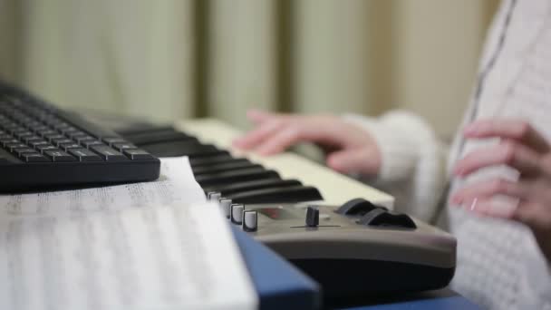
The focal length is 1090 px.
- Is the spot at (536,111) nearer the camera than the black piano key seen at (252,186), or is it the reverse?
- The black piano key seen at (252,186).
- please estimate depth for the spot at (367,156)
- 131.3 cm.
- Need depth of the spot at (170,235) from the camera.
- 67.2 cm.
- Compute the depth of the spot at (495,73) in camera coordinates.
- 132.5 cm.
